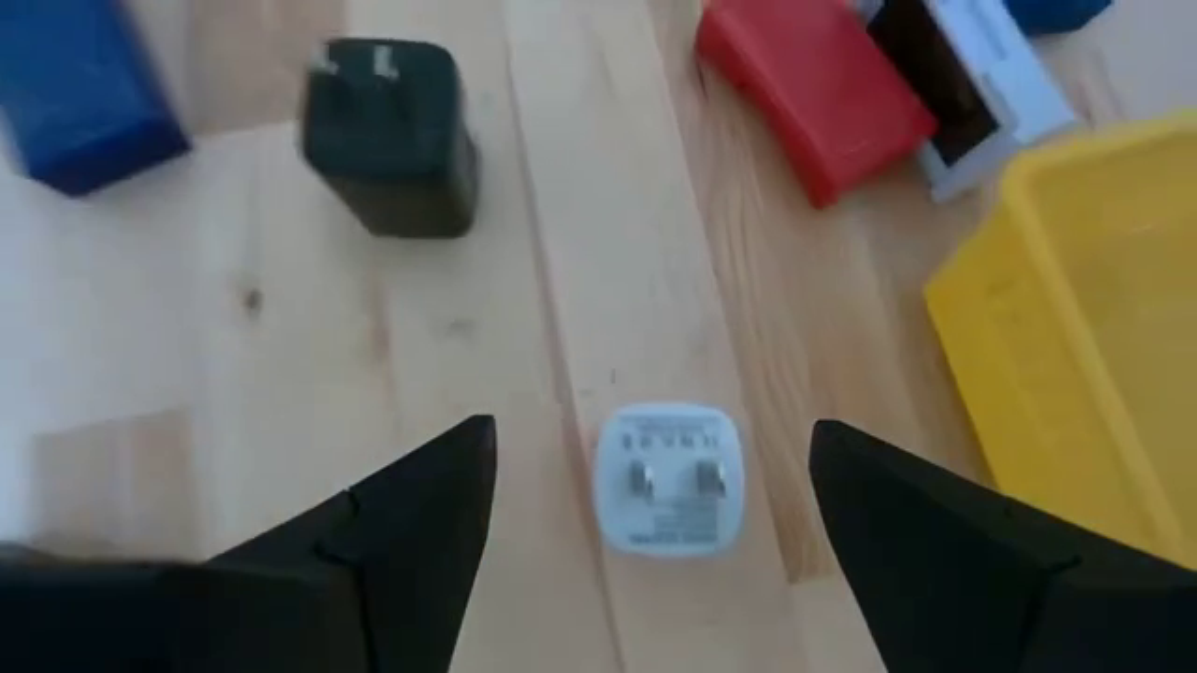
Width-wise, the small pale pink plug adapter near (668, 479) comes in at 3 cm.
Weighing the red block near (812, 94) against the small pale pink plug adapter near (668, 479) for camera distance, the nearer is the small pale pink plug adapter.
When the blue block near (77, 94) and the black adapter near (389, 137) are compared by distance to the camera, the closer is the black adapter.
